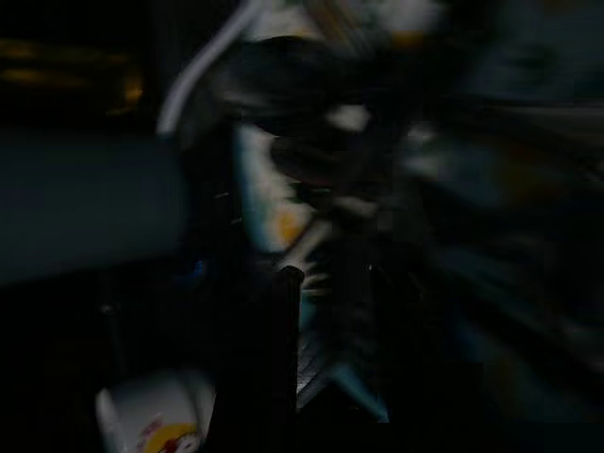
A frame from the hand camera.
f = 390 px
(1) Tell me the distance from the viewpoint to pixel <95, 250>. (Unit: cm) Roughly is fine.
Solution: Approx. 28 cm
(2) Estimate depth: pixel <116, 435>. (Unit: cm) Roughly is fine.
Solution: Approx. 28 cm
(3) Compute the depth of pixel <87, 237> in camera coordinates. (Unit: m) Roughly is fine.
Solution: Approx. 0.27 m
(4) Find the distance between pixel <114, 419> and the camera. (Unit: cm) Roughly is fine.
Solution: Approx. 29 cm
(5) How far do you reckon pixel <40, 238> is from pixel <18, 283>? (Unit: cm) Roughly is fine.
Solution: Approx. 4 cm
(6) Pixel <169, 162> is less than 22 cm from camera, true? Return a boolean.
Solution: False
